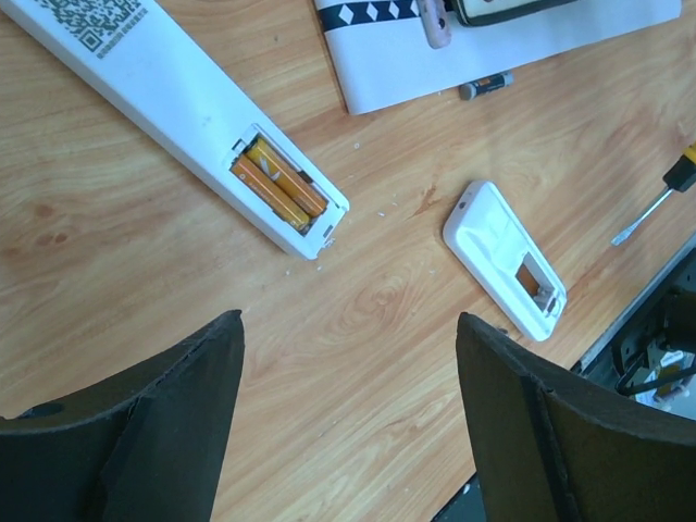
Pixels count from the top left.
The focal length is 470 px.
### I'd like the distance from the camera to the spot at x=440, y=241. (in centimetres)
29.3 centimetres

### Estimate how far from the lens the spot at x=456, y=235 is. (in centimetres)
28.0 centimetres

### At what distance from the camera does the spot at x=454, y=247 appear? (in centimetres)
28.7 centimetres

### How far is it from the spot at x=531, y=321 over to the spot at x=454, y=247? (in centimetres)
9.2 centimetres

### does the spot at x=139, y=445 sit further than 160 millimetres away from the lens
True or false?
false

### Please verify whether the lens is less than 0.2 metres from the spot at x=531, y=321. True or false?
false

